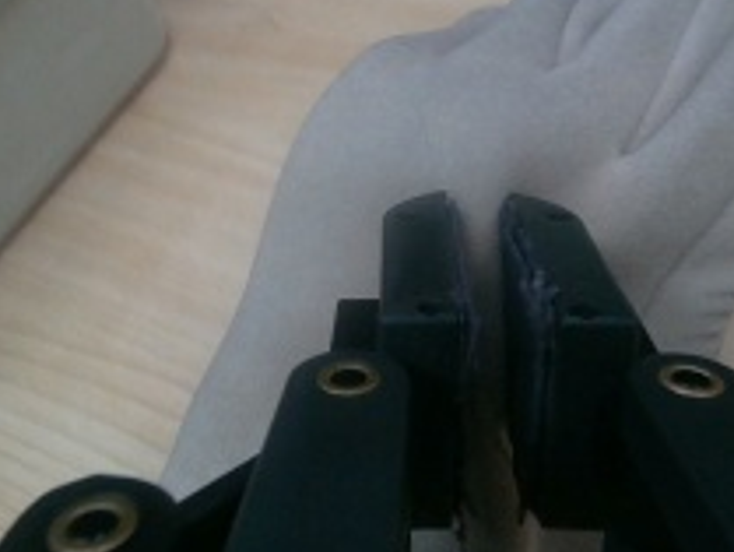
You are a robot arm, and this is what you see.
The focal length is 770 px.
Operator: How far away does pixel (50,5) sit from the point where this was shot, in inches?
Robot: 10.2 inches
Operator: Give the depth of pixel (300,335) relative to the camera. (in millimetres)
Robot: 146 millimetres
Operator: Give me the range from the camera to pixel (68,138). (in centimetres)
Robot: 28.7 centimetres
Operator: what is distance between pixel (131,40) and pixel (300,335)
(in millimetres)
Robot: 201 millimetres
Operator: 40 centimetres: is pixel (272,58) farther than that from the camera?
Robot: no
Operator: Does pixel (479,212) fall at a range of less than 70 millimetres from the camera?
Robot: no
